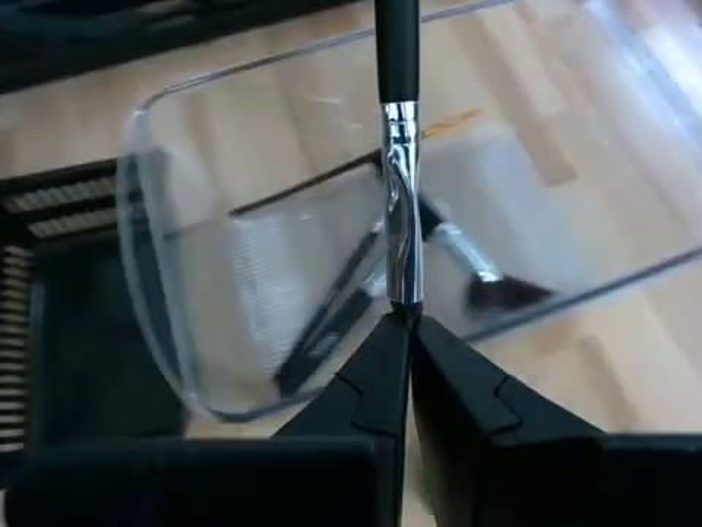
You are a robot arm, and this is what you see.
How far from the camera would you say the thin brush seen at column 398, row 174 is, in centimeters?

10.1

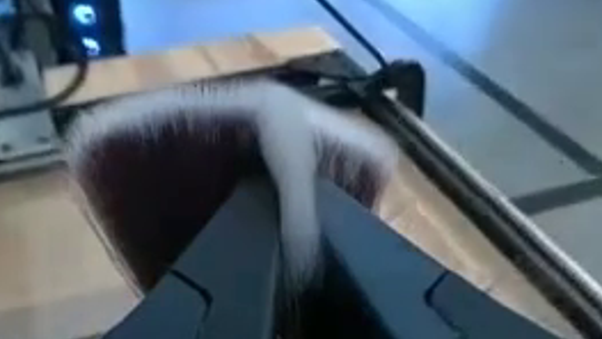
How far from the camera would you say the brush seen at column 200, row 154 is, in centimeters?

11.2

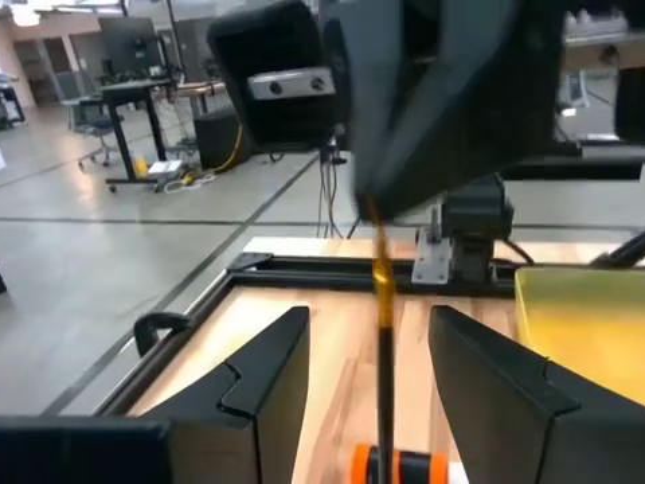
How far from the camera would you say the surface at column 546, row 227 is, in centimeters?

265.3

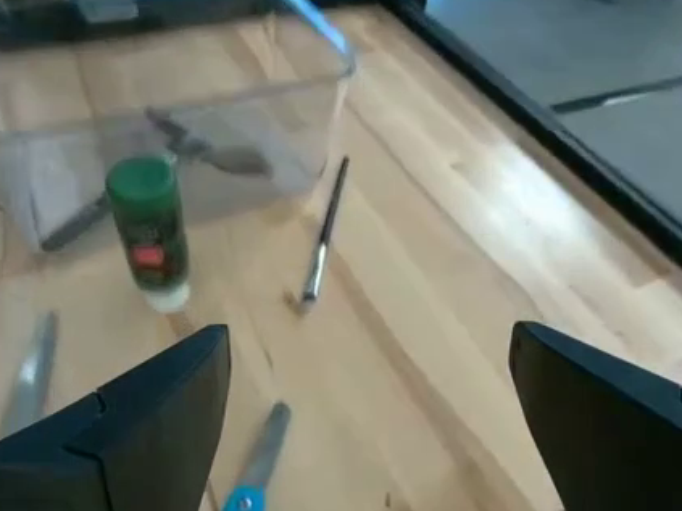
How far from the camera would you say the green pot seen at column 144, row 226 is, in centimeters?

25.4

